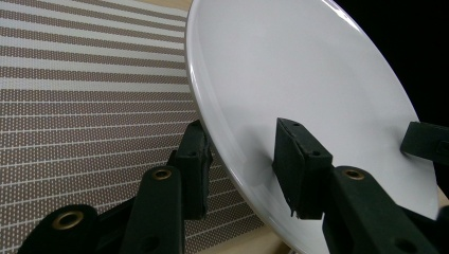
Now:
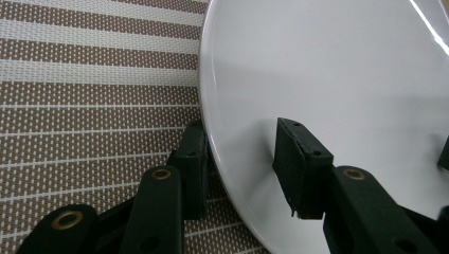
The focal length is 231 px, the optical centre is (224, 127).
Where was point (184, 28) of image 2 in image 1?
[113, 58]
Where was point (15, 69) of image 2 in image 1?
[0, 82]
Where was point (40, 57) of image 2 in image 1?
[16, 75]
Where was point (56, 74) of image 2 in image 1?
[27, 85]
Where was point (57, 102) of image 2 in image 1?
[28, 100]
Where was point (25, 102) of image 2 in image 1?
[8, 99]
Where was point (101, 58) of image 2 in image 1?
[56, 76]
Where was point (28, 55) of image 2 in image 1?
[8, 74]
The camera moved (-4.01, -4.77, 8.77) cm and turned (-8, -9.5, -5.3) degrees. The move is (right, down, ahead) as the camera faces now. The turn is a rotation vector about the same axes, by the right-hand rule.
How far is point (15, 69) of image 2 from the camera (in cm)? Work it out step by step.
In image 1: (0, 82)
Lens distortion: small
Corrected for the turn = (0, 82) rotated by (8, 9.5, 5.3) degrees = (63, 38)
Shift in x = 63 - 15 = 48 px
Pixels from centre = 63 - 224 = -161 px
Depth = (focal length × move right - pixels from centre × move ahead) / shift = (231 × (-4.01) - (-161) × 8.77) / 48 = (-926.31 - (-1411.97)) / 48 = 485.66 / 48 = 10.1 cm
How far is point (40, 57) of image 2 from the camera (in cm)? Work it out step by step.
In image 1: (16, 75)
Lens distortion: small
Corrected for the turn = (16, 75) rotated by (8, 9.5, 5.3) degrees = (76, 32)
Shift in x = 76 - 40 = 36 px
Pixels from centre = 76 - 224 = -148 px
Depth = (focal length × move right - pixels from centre × move ahead) / shift = (231 × (-4.01) - (-148) × 8.77) / 36 = (-926.31 - (-1297.96)) / 36 = 371.65 / 36 = 10.3 cm
